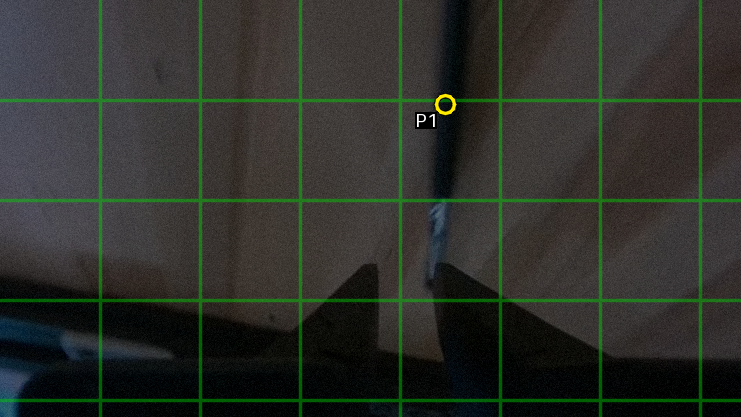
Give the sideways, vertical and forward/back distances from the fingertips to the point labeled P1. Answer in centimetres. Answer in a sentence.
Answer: The fingertips need to go 1.0 cm to the right, 4.8 cm up and 1.4 cm forward.
